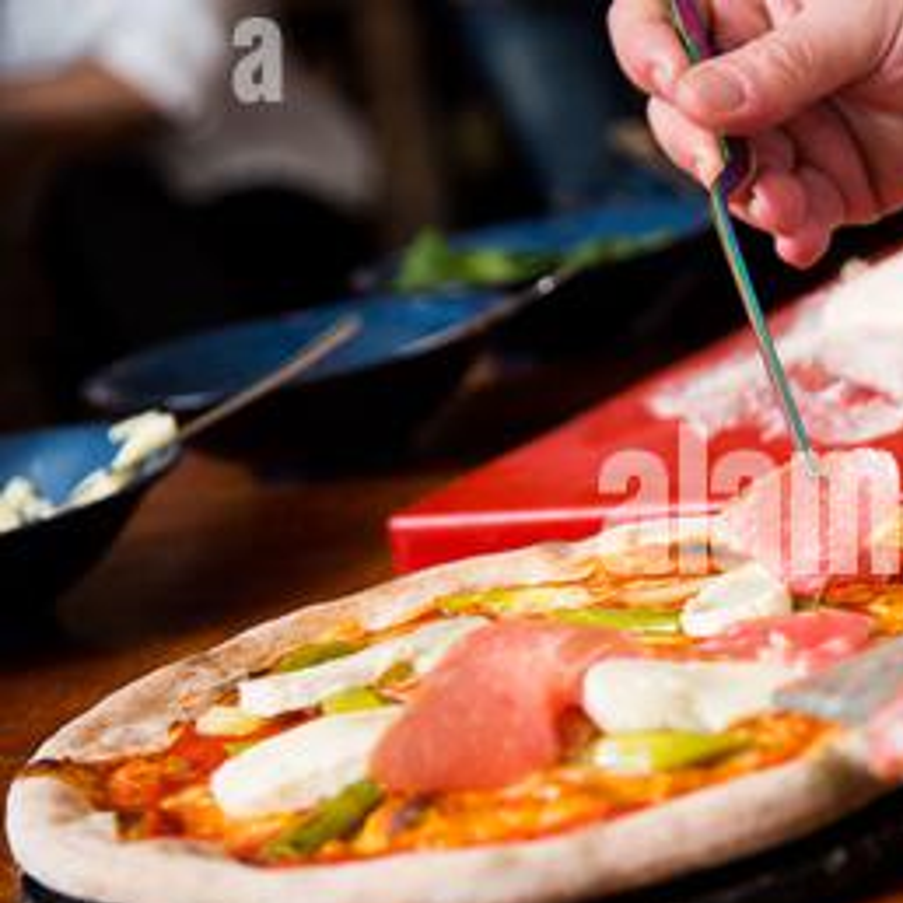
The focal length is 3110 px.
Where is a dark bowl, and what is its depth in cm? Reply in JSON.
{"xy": [323, 397], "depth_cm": 126.7}
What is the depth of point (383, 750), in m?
0.825
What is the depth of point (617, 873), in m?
0.772
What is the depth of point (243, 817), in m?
0.837
